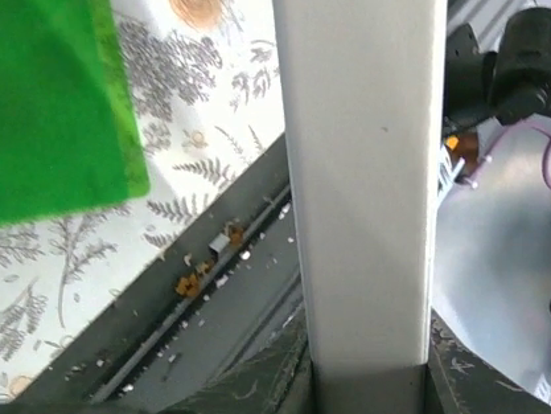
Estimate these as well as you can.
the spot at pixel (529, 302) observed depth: 27.5 inches
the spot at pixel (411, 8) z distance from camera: 2.7 inches
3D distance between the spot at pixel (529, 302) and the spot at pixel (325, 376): 27.1 inches
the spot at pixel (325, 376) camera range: 3.9 inches
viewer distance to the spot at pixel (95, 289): 13.2 inches
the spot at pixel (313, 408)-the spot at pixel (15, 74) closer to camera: the spot at pixel (313, 408)
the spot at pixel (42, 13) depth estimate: 12.9 inches
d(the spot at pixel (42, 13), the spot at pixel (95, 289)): 5.8 inches
